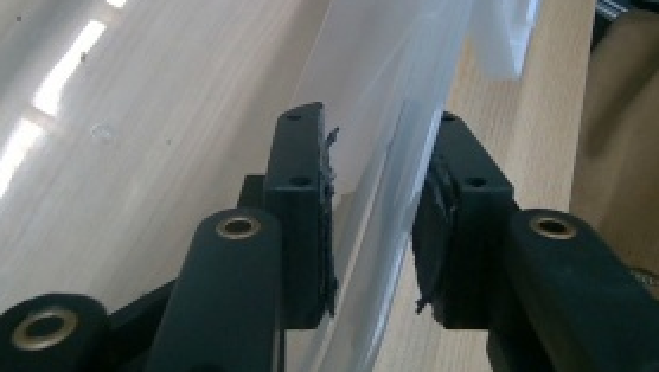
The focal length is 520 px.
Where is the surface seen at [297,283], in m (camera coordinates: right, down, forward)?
(-0.005, 0.015, 0.083)

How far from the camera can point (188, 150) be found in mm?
174

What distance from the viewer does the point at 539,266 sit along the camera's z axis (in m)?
0.066

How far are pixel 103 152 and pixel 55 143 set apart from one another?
0.049 ft

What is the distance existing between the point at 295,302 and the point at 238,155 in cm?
10.3

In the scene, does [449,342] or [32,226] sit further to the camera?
[449,342]

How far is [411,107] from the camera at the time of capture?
84 mm

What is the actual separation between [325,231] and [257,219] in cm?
1.3

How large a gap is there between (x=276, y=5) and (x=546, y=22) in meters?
0.129

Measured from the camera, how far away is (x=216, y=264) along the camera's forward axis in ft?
0.223

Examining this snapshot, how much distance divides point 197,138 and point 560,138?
0.489 ft

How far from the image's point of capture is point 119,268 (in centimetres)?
15.7

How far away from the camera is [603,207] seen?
24.5 centimetres

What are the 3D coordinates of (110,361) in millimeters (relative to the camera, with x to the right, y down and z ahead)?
(-27, 21, 63)

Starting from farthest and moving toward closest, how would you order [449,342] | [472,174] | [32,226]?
[449,342] → [32,226] → [472,174]

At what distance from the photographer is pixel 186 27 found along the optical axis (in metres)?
0.189

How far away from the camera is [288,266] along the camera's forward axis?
82 millimetres

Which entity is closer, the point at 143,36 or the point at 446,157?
the point at 446,157

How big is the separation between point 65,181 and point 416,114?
0.409 ft

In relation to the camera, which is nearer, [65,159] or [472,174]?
[472,174]

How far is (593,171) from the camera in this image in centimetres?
24.9

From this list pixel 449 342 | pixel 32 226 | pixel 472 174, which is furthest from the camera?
pixel 449 342

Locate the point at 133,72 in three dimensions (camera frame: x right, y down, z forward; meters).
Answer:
(-0.069, -0.040, 0.179)
